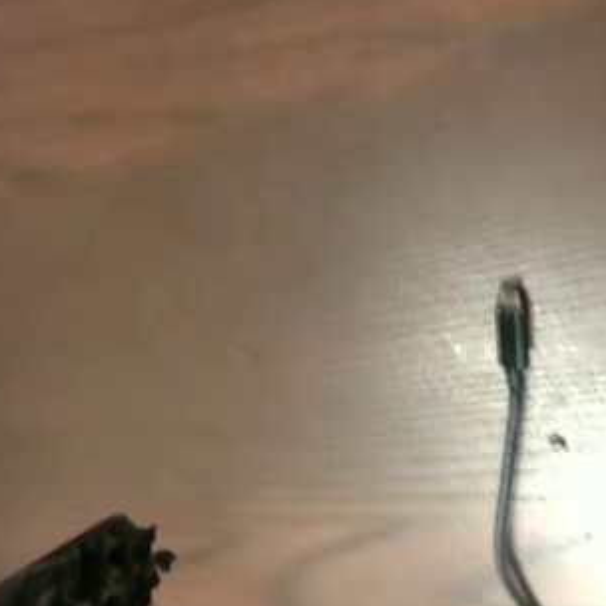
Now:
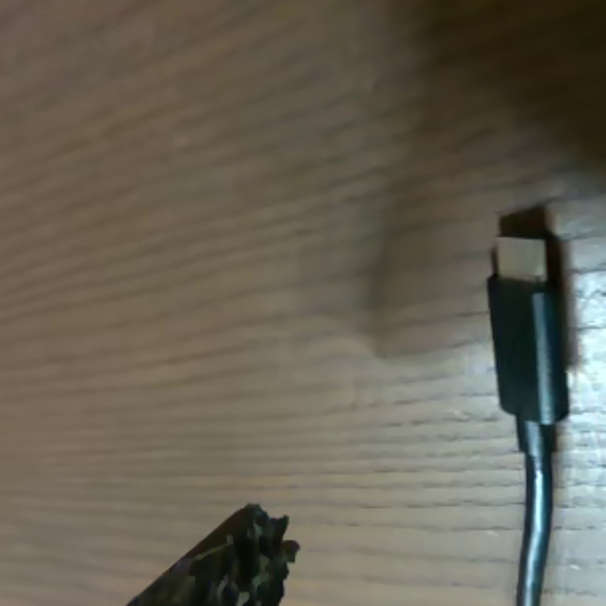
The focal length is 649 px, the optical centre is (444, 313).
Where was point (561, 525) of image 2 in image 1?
[524, 431]
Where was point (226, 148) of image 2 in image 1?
[377, 249]
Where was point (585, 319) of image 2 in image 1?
[535, 326]
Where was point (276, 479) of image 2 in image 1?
[373, 418]
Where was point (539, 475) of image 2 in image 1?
[515, 399]
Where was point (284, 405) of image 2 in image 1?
[385, 374]
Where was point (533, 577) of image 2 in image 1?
[510, 458]
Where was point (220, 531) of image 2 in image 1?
on the gripper
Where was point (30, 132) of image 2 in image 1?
[273, 237]
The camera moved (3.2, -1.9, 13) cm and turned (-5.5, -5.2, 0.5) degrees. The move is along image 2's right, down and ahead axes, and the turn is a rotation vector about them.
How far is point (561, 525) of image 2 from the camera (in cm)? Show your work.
In image 1: (524, 431)
Lens distortion: small
Without the rotation = (524, 431) rotated by (5.5, 5.2, -0.5) degrees = (584, 368)
Disparity in y = 368 - 525 = -157 px
Pixels from centre = 368 - 313 = 55 px
Depth = (focal length × move down - pixels from centre × move ahead) / disparity = (649 × (-1.9) - 55 × 13) / (-157) = (-1233.1 - 715) / (-157) = -1948.1 / (-157) = 12.4 cm
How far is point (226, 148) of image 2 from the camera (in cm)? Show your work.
In image 1: (377, 249)
Lens distortion: small
Without the rotation = (377, 249) rotated by (5.5, 5.2, -0.5) degrees = (435, 186)
Disparity in x = 435 - 226 = 209 px
Pixels from centre = 435 - 444 = -9 px
Depth = (focal length × move right - pixels from centre × move ahead) / disparity = (649 × 3.2 - (-9) × 13) / 209 = (2076.8 - (-117)) / 209 = 2193.8 / 209 = 10.5 cm
